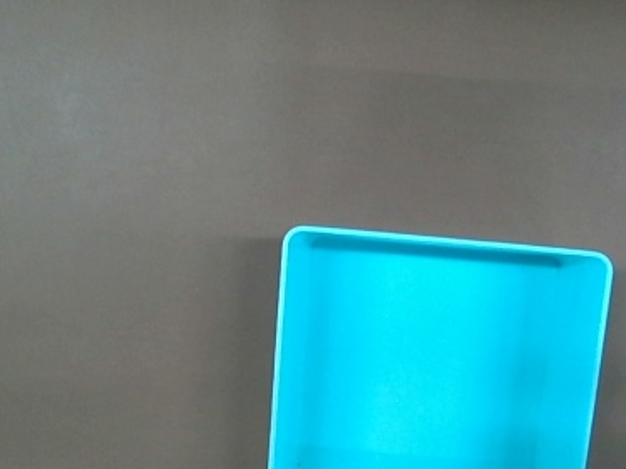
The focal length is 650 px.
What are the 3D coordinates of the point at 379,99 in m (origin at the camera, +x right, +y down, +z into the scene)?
(0.058, -0.115, 0.570)

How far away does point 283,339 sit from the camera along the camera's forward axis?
1.639 feet

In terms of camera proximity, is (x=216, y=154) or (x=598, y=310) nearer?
(x=598, y=310)

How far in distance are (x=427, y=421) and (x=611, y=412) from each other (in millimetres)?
167

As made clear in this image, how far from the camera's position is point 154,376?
1.962 ft

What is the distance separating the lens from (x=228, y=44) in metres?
0.583

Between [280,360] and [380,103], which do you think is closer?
[280,360]

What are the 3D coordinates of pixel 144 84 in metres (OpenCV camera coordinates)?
(-0.145, -0.129, 0.592)

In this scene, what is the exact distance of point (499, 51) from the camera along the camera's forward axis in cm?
55.8

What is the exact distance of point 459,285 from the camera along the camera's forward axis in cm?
56.6

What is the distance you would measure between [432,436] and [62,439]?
1.133 feet

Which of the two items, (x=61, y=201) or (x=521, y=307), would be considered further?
(x=61, y=201)

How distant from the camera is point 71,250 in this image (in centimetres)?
60.3

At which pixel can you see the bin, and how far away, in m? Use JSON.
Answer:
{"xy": [436, 397], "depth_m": 0.570}

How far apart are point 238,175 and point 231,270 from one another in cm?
8.5

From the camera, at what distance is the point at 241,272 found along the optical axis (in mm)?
587

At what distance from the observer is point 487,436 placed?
0.565m

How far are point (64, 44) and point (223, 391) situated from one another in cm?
33.5
